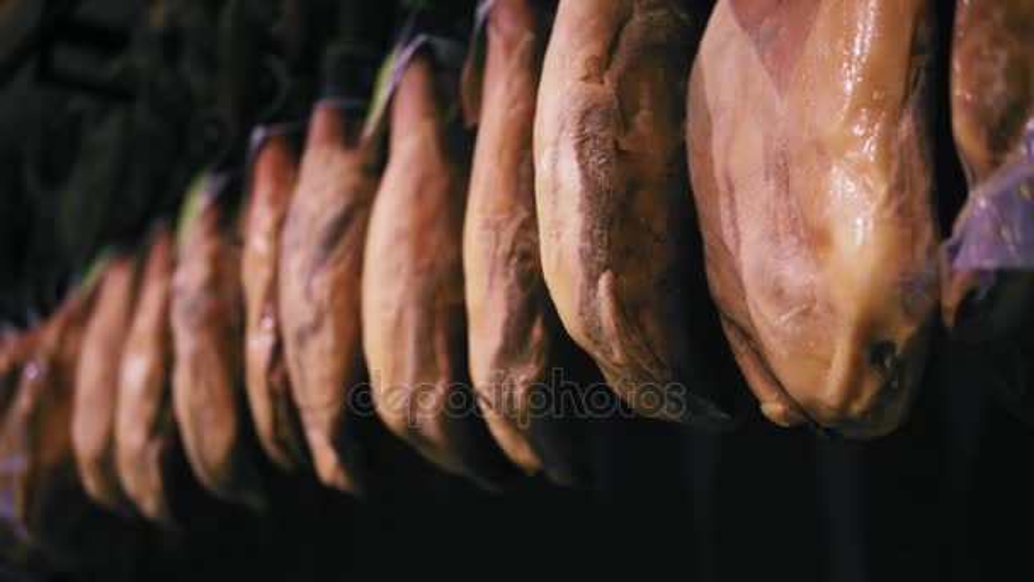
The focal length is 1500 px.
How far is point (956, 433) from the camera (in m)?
2.338
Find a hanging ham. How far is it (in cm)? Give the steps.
Position in the image: (424, 278)
Endpoints: (414, 53), (437, 465)
Apparent size = √((437 - 414)² + (465 - 53)²) = 413 px
Real size ≈ 58.0 cm
Depth = focal length × real size / apparent size = 1500 × 58.0 / 413 = 210.7 cm
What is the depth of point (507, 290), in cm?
193.1
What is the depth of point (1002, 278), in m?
1.478
